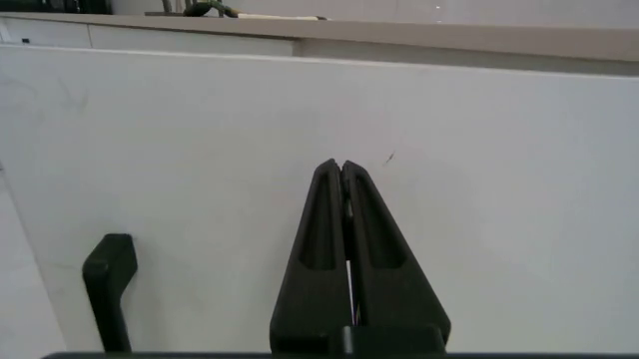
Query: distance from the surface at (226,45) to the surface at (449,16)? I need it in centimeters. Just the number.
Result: 59.4
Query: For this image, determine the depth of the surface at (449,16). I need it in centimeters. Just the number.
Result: 77.5
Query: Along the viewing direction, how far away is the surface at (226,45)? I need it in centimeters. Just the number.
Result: 43.9
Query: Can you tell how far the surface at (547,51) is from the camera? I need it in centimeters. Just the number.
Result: 19.3
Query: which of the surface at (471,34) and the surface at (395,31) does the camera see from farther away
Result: surface at (395,31)
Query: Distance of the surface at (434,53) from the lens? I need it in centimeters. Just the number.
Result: 24.7
